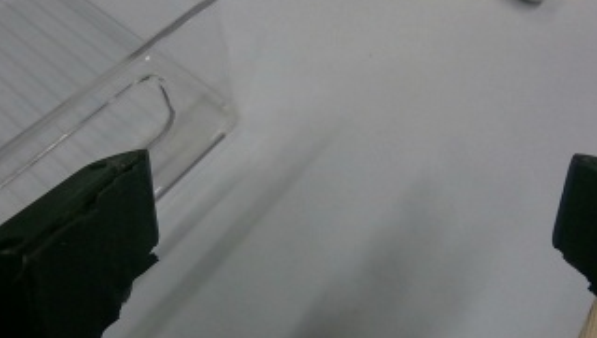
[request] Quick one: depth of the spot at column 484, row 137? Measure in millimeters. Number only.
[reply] 197
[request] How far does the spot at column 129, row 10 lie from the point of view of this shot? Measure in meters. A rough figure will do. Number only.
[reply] 0.22
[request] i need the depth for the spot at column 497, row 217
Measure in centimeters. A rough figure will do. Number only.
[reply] 18
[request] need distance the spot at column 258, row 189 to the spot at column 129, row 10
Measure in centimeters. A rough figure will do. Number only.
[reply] 13
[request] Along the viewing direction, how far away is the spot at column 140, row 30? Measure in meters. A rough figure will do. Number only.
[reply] 0.21
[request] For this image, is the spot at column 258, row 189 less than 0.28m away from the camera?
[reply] yep
